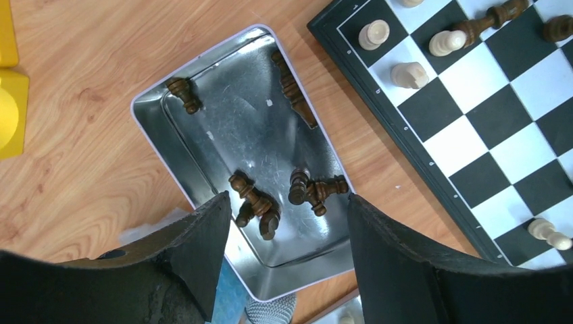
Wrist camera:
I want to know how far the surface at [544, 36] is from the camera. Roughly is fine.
approx. 19 cm
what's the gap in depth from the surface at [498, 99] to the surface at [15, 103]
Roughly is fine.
approx. 4 cm
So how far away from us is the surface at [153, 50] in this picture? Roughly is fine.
approx. 24 cm
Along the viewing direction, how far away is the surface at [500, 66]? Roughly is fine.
approx. 20 cm
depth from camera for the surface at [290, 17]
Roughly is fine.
approx. 22 cm
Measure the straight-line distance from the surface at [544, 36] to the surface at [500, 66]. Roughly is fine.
approx. 3 cm
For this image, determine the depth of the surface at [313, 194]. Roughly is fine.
approx. 25 cm
